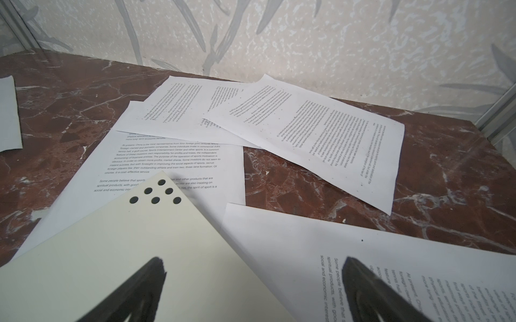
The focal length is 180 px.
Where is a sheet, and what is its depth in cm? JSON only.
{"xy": [339, 140], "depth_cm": 28.9}
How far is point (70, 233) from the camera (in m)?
0.172
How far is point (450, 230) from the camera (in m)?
0.194
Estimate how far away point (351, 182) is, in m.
0.232
